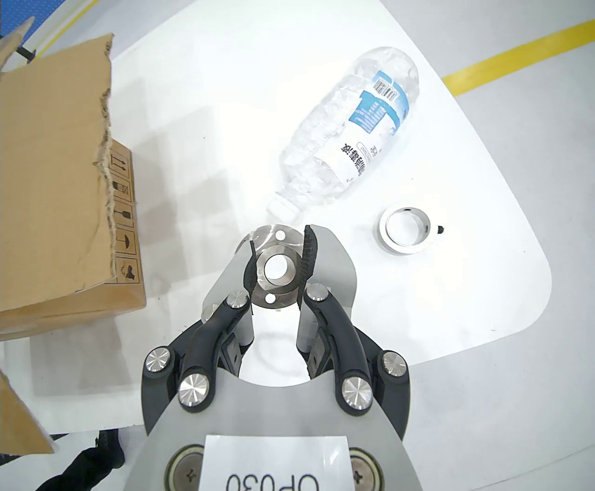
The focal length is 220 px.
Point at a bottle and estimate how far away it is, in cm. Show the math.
Pixel: (353, 136)
Edge pixels: (275, 215), (412, 60)
Apparent size = √((412 − 275)² + (215 − 60)²) = 207 px
True size ≈ 18.4 cm
Depth = focal length × true size ÷ apparent size = 220 × 18.4 ÷ 207 = 19.6 cm
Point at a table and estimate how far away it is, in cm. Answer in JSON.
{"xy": [466, 278], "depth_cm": 19.2}
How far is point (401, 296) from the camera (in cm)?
20.4
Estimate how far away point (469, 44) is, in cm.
80.0
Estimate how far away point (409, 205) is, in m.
0.206
